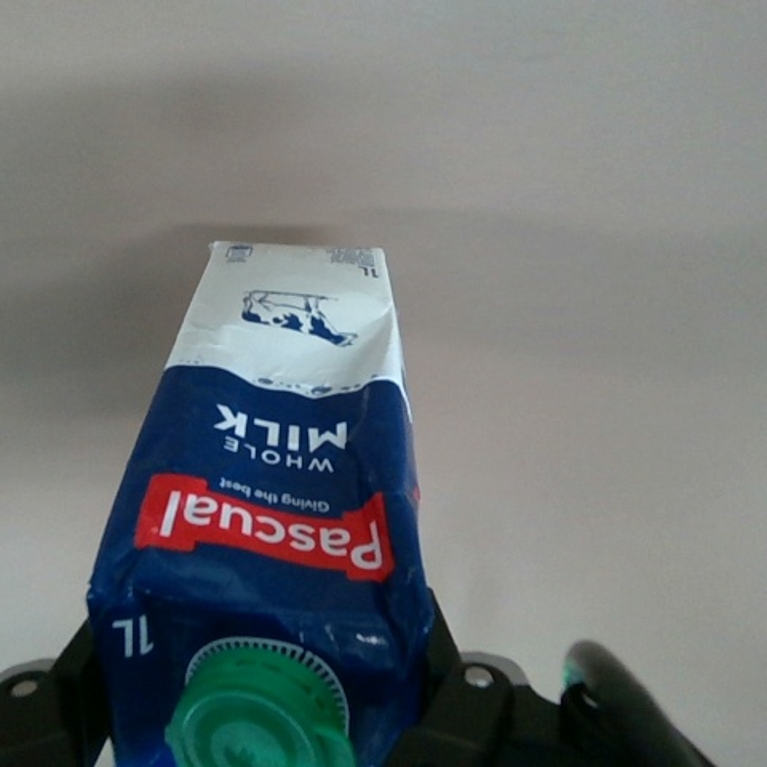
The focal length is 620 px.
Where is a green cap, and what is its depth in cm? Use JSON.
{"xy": [261, 711], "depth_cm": 10.8}
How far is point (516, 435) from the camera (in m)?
0.421
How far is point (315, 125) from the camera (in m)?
0.318
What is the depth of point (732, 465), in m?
0.435
